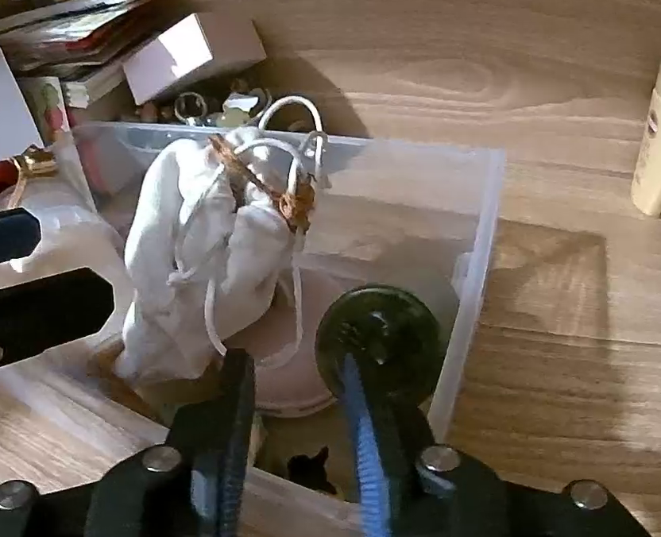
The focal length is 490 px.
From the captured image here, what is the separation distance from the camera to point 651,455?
0.547 feet

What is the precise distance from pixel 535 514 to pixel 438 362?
0.229 feet

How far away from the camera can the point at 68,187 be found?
202 millimetres

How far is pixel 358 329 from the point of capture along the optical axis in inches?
5.61

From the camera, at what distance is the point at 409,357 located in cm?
13.9

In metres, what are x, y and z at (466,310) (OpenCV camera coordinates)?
(0.039, 0.012, 0.138)

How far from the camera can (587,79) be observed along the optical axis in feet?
0.92

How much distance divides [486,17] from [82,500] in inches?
12.64

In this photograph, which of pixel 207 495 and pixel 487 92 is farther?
pixel 487 92

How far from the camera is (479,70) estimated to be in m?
0.30

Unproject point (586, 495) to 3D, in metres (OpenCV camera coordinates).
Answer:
(0.044, 0.039, 0.069)

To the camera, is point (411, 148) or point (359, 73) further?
point (359, 73)

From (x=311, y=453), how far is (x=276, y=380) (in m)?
0.04

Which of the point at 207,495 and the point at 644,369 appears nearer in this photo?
the point at 207,495

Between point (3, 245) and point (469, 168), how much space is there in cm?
19.2

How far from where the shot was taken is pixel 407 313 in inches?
5.43

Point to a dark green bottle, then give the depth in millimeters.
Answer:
(376, 341), 141 millimeters

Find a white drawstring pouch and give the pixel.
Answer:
(190, 258)

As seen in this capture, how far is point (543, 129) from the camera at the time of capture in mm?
313

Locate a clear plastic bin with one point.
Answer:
(485, 226)
